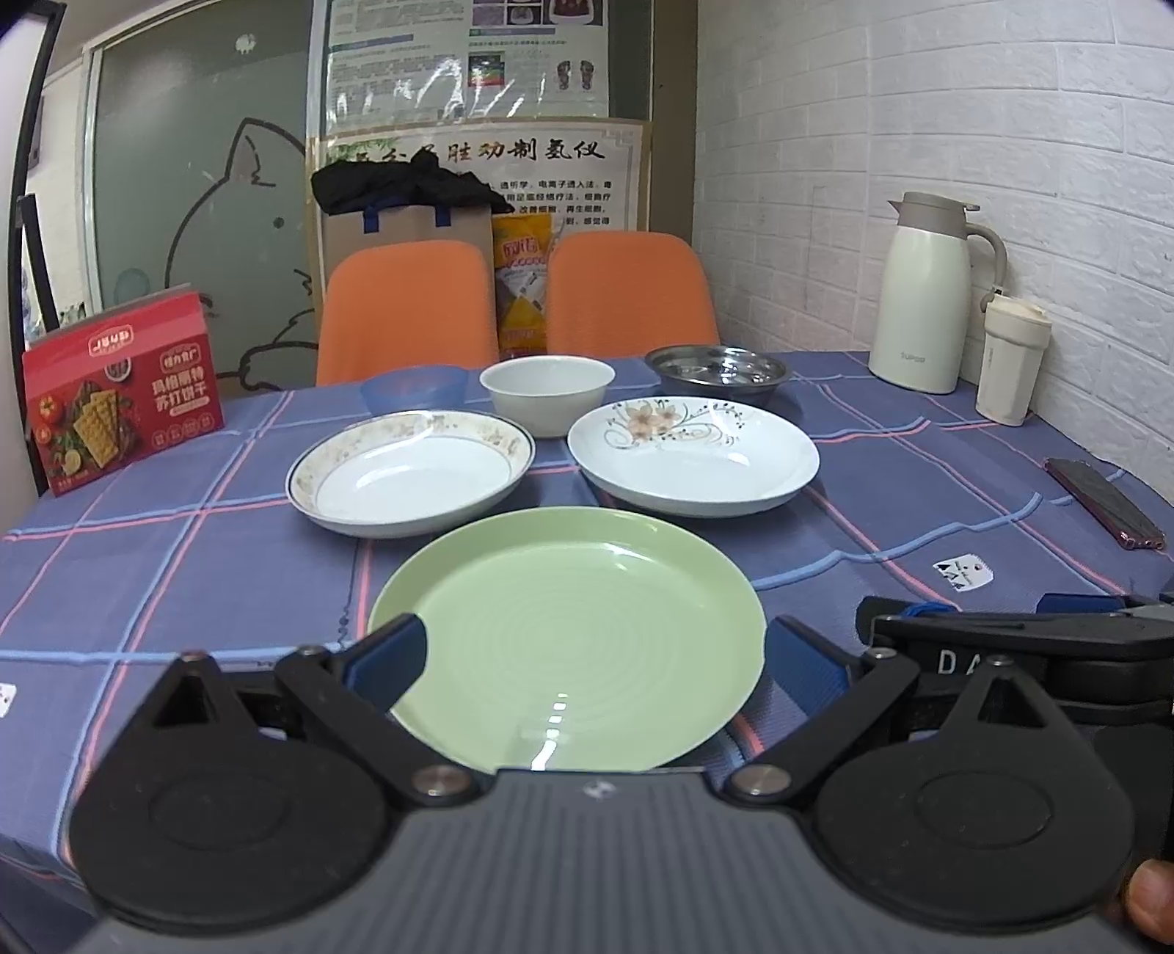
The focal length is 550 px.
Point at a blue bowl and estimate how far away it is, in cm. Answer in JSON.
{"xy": [415, 387], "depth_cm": 46.8}
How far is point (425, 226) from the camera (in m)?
1.15
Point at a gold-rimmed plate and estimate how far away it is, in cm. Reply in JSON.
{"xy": [409, 481], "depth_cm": 37.7}
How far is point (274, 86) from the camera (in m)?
0.99
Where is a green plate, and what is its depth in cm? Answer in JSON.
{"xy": [569, 635], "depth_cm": 25.2}
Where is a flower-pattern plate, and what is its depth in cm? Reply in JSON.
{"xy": [694, 456], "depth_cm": 42.3}
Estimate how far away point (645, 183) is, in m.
1.38
